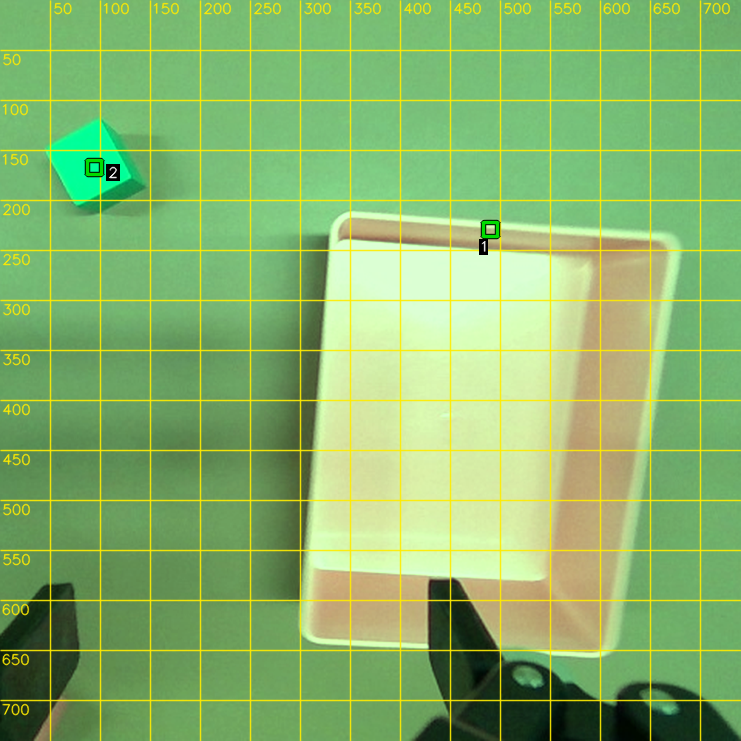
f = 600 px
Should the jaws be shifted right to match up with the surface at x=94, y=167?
no
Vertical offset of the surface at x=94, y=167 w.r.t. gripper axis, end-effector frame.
up: 7.1 inches
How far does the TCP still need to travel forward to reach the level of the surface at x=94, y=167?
12.1 inches
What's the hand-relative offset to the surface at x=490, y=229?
right: 5.9 inches, up: 5.1 inches, forward: 10.3 inches
